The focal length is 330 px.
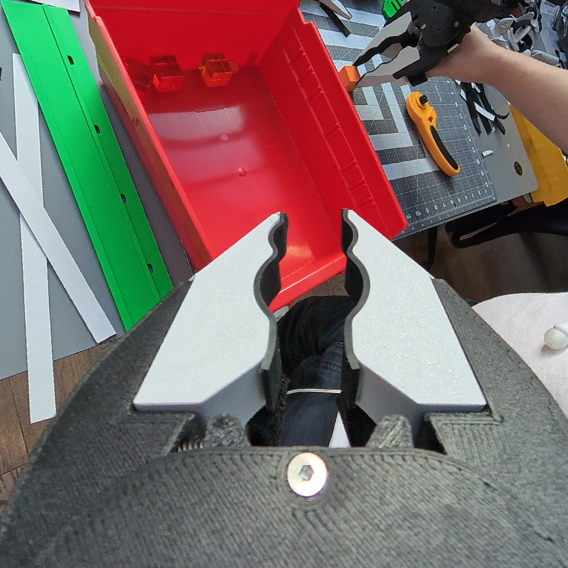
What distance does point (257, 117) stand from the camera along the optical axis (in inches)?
15.41

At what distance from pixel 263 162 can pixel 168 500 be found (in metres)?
0.379

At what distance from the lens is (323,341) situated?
55.7cm

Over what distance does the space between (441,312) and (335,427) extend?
1.048ft

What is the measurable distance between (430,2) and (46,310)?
1.740ft

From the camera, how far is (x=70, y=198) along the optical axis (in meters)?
0.304

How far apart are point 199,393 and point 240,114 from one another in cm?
38.5

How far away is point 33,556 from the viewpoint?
0.177ft

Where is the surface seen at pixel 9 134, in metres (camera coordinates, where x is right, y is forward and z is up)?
(-0.227, 0.288, 0.127)

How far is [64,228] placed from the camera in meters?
0.299

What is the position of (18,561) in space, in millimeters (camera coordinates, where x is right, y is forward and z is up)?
(-35, 54, -37)

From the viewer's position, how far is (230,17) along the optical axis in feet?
1.020

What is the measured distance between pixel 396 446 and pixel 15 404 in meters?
1.126

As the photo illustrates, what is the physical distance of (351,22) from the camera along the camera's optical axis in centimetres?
49.7

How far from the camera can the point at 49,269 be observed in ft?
0.961

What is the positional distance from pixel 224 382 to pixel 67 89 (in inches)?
14.15

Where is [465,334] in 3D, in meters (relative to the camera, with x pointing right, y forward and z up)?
(0.043, 0.076, -0.011)

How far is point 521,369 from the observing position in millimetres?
68
